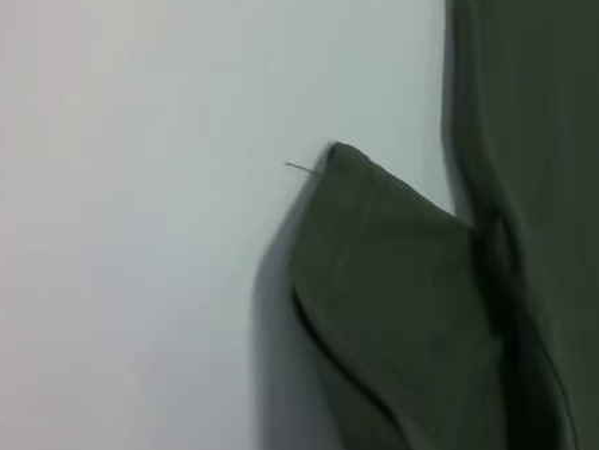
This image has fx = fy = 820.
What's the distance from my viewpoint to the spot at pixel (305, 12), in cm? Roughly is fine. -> 28 cm
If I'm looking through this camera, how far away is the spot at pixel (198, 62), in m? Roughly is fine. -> 0.24 m
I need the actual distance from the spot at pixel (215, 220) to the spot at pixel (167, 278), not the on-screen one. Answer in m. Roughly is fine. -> 0.02 m
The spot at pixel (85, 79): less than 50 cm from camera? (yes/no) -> yes
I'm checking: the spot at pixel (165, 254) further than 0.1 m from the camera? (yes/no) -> yes
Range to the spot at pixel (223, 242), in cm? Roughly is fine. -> 23 cm
